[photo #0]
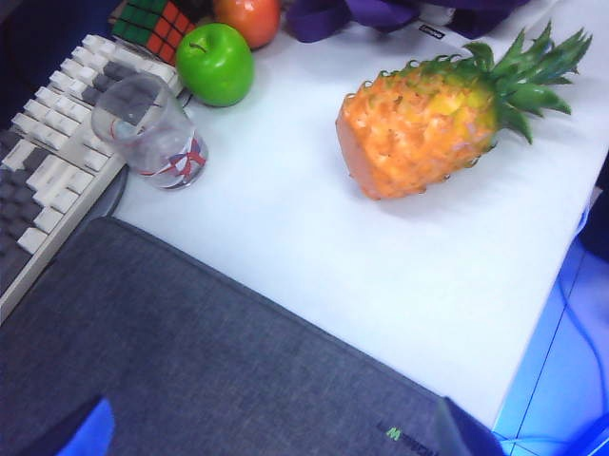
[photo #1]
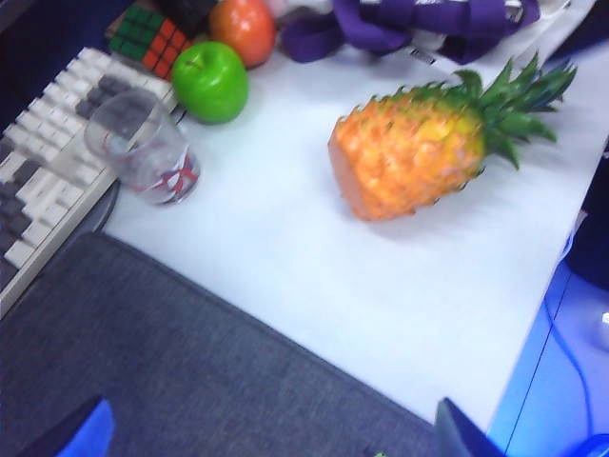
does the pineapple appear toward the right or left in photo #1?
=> Right
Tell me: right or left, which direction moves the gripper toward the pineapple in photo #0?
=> Right
